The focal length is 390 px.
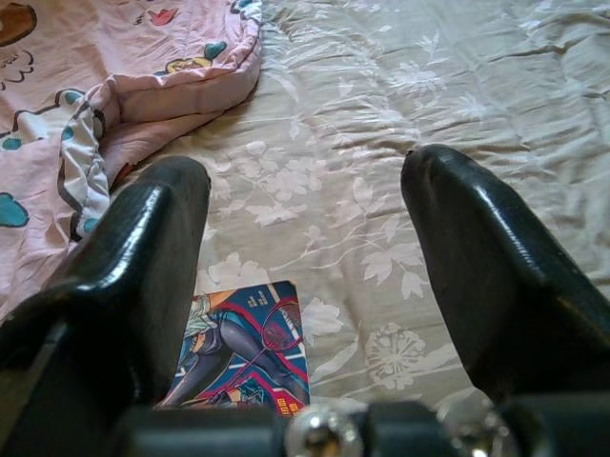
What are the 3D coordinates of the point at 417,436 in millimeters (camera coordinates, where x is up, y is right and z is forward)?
(-25, 14, 45)

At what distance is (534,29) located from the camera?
0.66m

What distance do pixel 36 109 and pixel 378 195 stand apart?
54.4 cm

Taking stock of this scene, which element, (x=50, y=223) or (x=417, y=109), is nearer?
(x=50, y=223)

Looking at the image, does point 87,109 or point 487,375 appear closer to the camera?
point 487,375

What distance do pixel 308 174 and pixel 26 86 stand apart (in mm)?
517

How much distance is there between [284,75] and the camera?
64.1 cm

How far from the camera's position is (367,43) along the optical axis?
678mm

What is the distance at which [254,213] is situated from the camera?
0.47 meters

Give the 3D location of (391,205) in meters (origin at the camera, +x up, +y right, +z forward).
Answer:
(0.025, 0.110, 0.462)

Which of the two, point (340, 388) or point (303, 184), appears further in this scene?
point (303, 184)

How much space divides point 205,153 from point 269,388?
337 mm

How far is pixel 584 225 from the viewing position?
0.42 m

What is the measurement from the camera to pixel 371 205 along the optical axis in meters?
0.46

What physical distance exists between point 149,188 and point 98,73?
27.75 inches

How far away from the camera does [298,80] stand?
630 mm

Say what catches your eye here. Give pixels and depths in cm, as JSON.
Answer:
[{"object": "magazine", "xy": [243, 348], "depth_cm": 36.0}]

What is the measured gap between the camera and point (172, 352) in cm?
7.6
